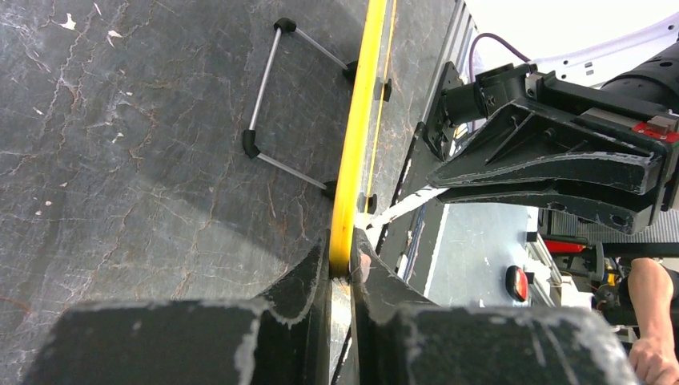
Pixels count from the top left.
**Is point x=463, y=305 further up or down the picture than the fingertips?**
down

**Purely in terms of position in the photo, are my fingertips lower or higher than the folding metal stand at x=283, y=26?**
lower

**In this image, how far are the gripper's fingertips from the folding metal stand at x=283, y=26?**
approx 28 cm

